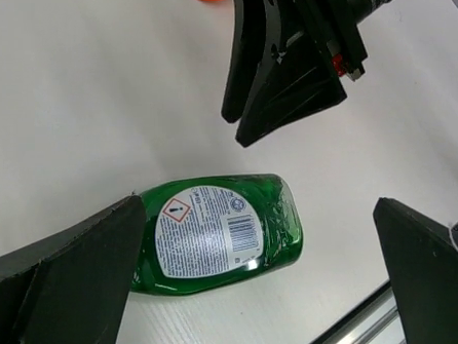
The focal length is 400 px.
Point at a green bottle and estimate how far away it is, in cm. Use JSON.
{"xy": [218, 230], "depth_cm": 31.4}
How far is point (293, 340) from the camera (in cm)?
35.3
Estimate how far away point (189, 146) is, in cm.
38.7
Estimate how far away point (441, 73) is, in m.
0.618
